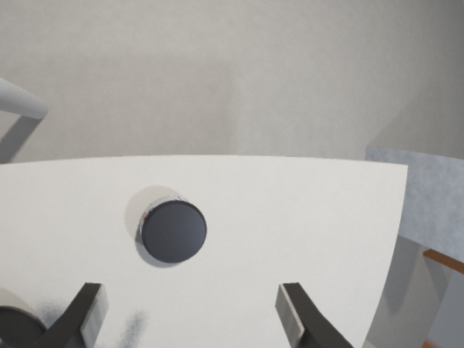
Operator: With 0.1 m more along my pointing direction, would I still be short of the can? Answer in JSON.
Robot: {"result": true}
Operator: to reach the surface at (258,252) do the jaws go right? Answer in JSON.
Robot: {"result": true}
Operator: what's the side-to-side gap from the fingers to the can
(Unit: meters) Answer in JSON. Positive means right.
Robot: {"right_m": -0.024}
Operator: Along the approach direction, how far is the bowl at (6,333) past the fingertips, in meters? Answer in JSON.
Robot: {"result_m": 0.152}
Operator: Fingers closer to the surface at (171,208) or the surface at (44,204)? Answer in JSON.
Robot: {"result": "surface at (171,208)"}
